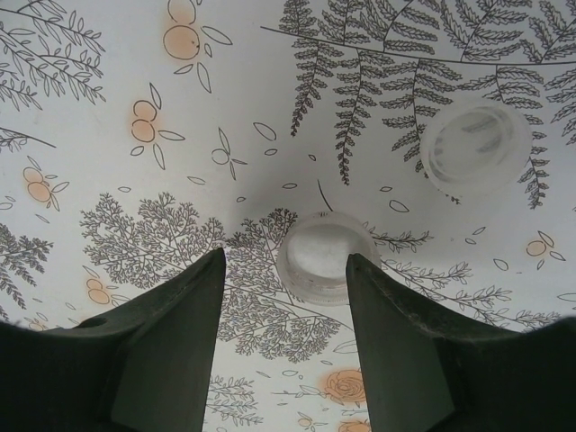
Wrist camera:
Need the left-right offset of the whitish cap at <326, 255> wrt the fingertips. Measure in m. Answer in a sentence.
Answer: My estimate is 0.018m to the right.
